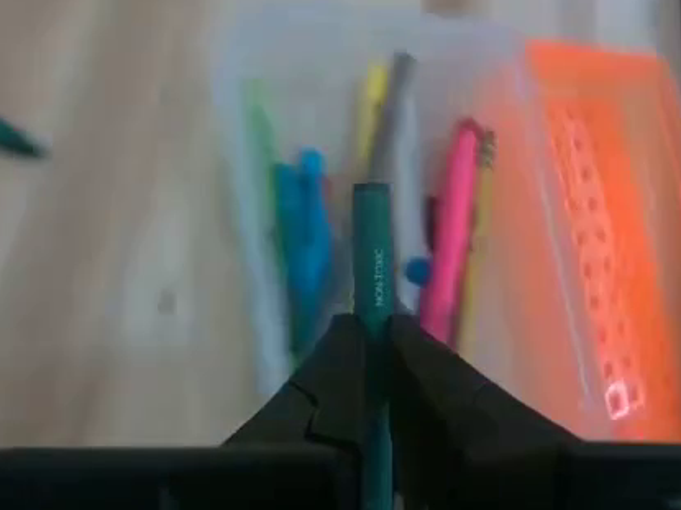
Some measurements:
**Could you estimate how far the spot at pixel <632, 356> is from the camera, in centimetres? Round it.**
About 29 cm.

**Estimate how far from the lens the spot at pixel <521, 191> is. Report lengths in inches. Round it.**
That's 9 in.

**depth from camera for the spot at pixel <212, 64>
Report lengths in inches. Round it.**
The spot at pixel <212, 64> sits about 8 in away.

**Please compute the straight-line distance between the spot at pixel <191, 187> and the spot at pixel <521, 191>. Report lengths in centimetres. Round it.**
Just about 14 cm.

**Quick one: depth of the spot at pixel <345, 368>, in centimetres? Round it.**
8 cm.

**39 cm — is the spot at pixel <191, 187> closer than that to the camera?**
yes

